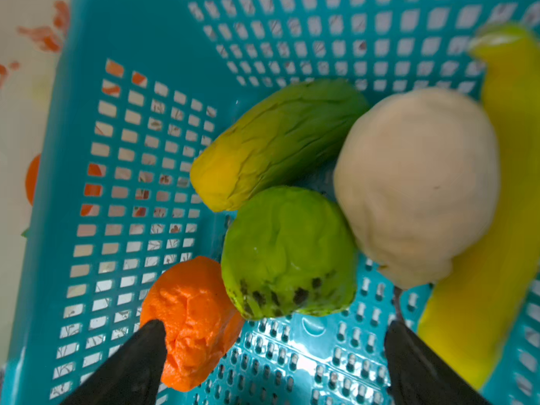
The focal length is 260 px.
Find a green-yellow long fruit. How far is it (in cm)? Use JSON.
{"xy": [276, 144], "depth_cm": 14.7}
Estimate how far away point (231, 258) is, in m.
0.121
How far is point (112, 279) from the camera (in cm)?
15.9
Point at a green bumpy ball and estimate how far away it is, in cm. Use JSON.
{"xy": [289, 251], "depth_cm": 11.0}
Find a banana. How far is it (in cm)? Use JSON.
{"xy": [501, 203], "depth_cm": 11.4}
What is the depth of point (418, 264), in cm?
10.7
